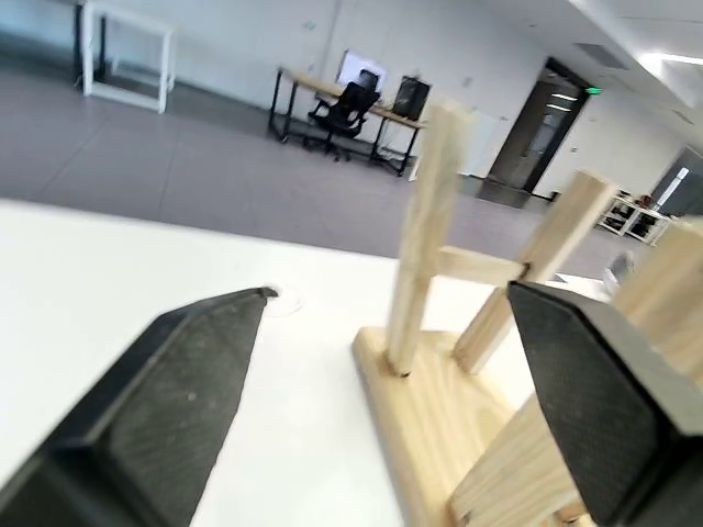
Depth-wise, which is further back, the surface at [452, 497] or the stool at [481, 334]? The stool at [481, 334].
Depth ordering question: the surface at [524, 307] in front of the surface at [120, 504] relative to the camera? No.
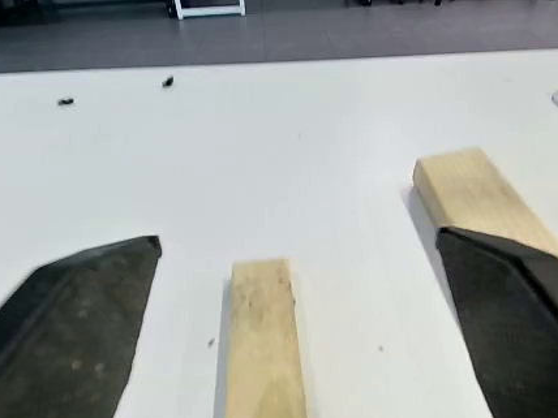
Depth-wise, which is further back, the bar at [264, 403] or the surface at [473, 334]? The bar at [264, 403].
Depth ordering question: the surface at [426, 397] in front of the surface at [339, 328] relative to the camera? Yes.
